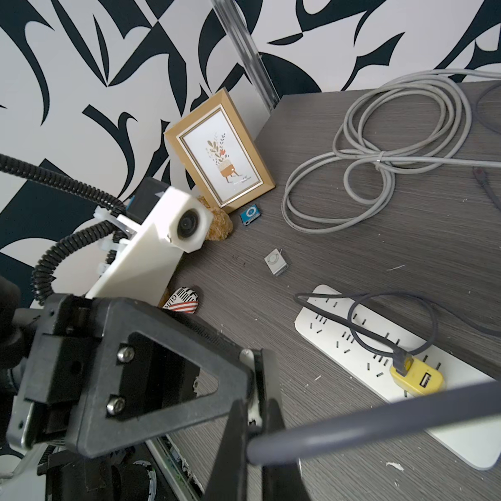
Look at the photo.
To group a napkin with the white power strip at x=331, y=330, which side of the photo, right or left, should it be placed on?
Right.
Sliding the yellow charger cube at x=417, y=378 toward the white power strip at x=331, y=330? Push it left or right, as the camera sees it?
Left.
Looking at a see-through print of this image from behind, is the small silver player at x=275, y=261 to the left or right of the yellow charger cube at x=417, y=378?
Right.
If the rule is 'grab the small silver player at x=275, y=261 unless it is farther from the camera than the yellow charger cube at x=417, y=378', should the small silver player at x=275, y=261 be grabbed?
No.
